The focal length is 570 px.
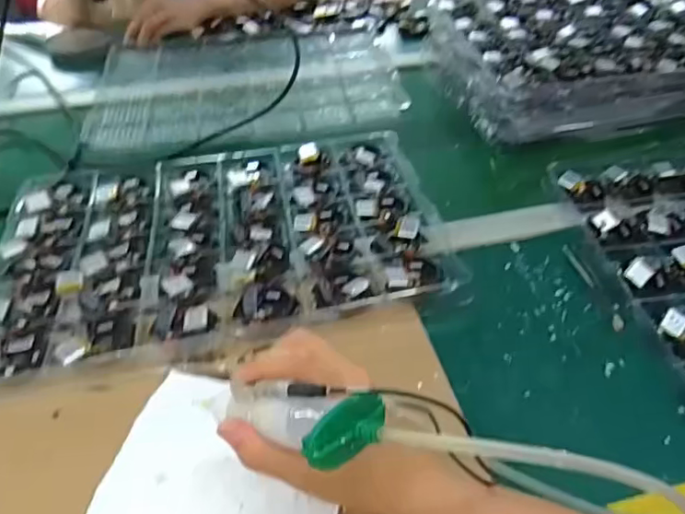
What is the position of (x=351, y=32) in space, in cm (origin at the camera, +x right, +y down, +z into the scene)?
(1.8, -39.7, 100.6)

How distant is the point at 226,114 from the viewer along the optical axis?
2.727 ft

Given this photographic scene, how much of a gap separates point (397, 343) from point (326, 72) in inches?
21.08

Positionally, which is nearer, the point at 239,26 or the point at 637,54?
the point at 637,54

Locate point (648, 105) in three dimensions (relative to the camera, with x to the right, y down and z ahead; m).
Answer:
(0.412, -0.204, 0.726)

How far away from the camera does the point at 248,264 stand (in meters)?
0.565

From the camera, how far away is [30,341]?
0.524 metres

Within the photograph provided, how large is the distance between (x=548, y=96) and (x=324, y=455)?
1.825 feet

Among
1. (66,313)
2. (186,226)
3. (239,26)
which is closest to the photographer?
(66,313)

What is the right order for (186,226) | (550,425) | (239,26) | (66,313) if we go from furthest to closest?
(239,26) → (186,226) → (66,313) → (550,425)

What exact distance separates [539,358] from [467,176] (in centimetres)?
42.2

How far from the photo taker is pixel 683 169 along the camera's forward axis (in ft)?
2.072

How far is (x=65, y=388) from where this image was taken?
48.8 cm

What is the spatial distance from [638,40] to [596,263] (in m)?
0.408

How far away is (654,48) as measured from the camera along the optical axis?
0.737 metres

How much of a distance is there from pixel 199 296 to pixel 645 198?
0.485 m

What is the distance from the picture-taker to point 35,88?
3.038 feet

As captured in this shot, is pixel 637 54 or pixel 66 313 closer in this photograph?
pixel 66 313

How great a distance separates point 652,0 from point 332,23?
54.9cm

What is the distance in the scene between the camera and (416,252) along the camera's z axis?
22.30 inches

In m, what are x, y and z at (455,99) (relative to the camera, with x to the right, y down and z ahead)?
(0.169, -0.234, 0.834)

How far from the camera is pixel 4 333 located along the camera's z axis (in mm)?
526

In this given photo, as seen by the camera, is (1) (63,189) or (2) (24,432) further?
(1) (63,189)
